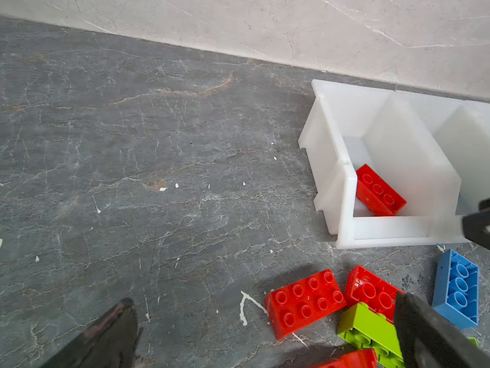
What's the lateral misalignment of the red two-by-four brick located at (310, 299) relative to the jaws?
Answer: Right 37 millimetres.
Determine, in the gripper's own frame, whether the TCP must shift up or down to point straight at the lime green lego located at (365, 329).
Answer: Down.
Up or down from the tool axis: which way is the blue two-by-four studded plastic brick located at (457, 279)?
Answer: Down.
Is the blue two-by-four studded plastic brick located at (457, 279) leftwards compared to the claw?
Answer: No.
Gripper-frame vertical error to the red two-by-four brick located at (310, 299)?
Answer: Down 107 millimetres.
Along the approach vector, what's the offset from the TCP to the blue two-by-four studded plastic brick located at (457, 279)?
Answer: 131 millimetres.
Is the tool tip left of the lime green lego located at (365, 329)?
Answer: Yes.
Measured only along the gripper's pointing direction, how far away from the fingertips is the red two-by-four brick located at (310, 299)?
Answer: 92 millimetres.
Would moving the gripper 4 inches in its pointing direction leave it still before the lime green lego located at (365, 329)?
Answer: No.
